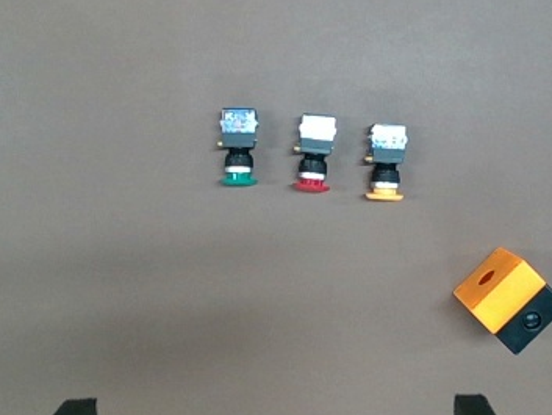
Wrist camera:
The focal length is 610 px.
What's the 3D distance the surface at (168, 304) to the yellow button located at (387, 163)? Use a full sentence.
Between the surface at (168, 304) and the yellow button located at (387, 163), the distance is 278 millimeters.
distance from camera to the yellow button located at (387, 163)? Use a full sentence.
The camera's distance to the yellow button located at (387, 163) comes out to 624 millimeters.
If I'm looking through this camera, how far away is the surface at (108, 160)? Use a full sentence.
The camera is separated from the surface at (108, 160) by 650 millimeters.
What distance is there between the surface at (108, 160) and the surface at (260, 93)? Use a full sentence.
In the real scene, the surface at (108, 160) and the surface at (260, 93) are separated by 175 millimeters, point to point.
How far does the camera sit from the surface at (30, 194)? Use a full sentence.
Measured from the camera, the surface at (30, 194) is 658 millimeters away.
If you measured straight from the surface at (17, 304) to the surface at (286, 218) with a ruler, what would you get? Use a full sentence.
The vector from the surface at (17, 304) to the surface at (286, 218) has a length of 304 millimeters.
